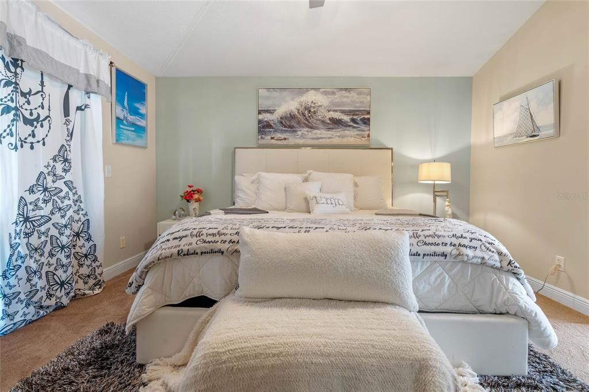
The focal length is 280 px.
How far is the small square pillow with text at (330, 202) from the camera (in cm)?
241.2
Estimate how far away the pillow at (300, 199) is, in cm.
260.2
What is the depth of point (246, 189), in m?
2.979
